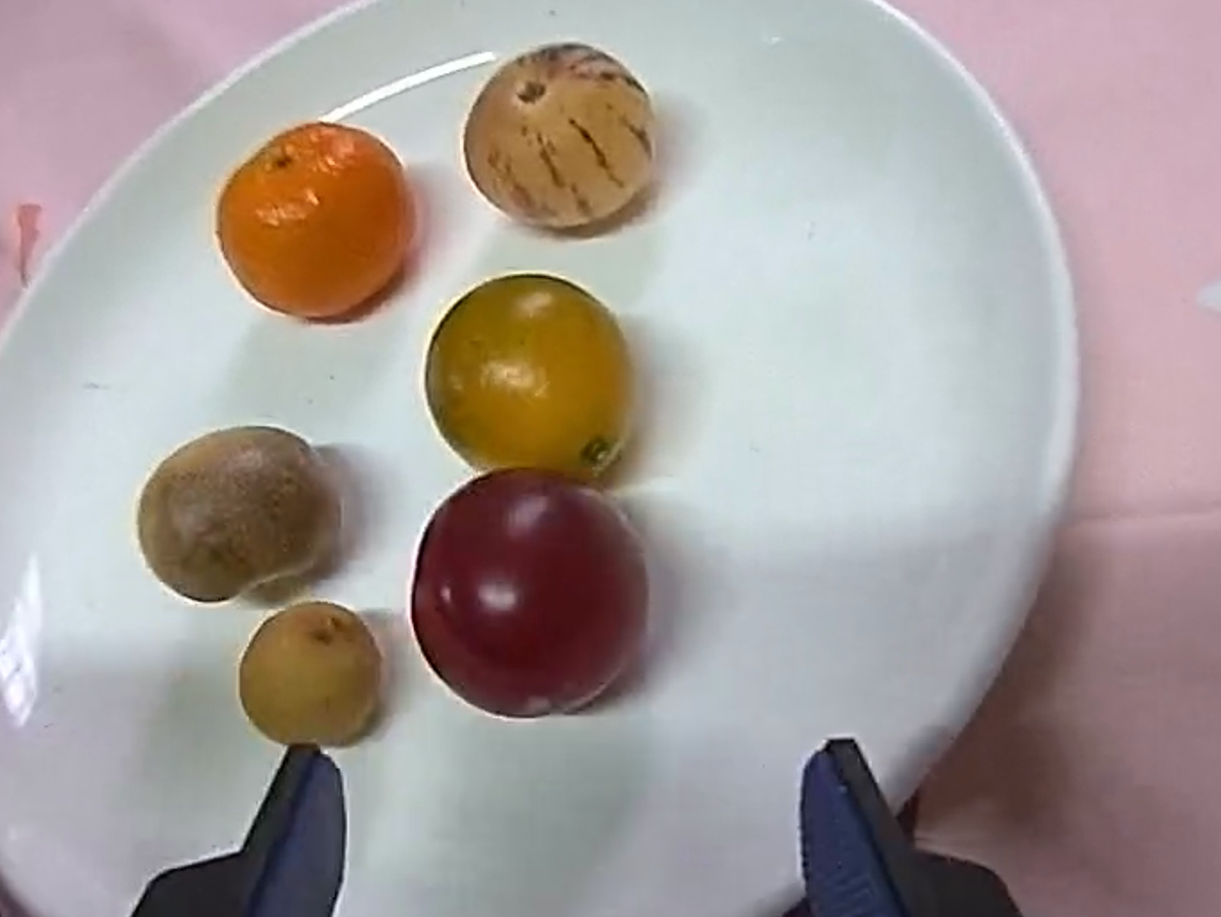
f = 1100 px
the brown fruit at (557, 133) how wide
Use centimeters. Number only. 4.0
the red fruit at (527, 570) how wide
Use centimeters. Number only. 3.7
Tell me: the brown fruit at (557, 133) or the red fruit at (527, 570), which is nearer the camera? red fruit
